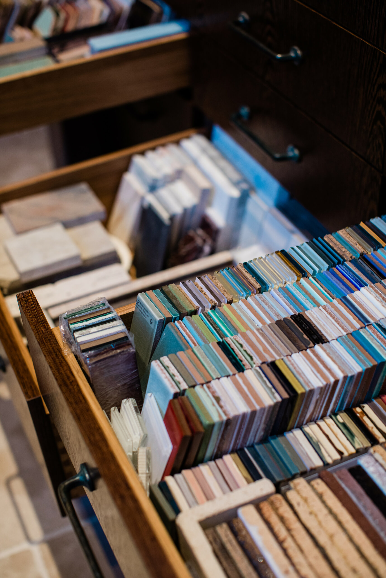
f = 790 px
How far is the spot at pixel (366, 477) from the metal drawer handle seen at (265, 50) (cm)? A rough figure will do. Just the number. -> 69
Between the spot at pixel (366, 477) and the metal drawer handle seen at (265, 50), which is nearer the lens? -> spot at pixel (366, 477)
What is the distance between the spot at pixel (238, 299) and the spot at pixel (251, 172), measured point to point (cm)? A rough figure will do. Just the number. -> 55
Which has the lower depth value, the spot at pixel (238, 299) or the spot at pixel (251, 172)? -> spot at pixel (238, 299)
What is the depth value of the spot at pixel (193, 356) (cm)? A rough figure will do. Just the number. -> 101
